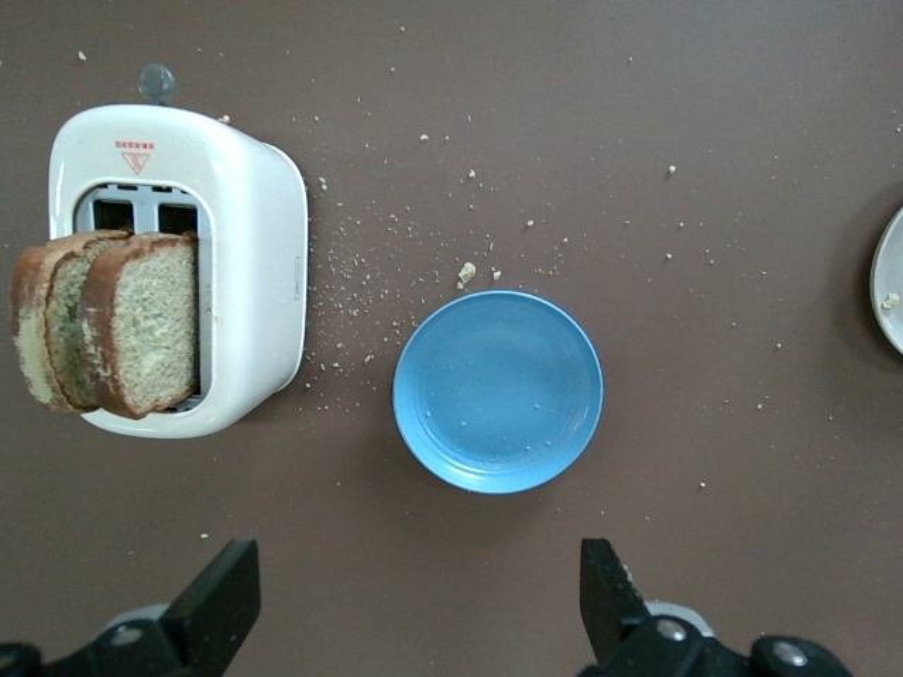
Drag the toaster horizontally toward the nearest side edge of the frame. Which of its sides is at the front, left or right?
Left.
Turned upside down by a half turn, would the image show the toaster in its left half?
No.
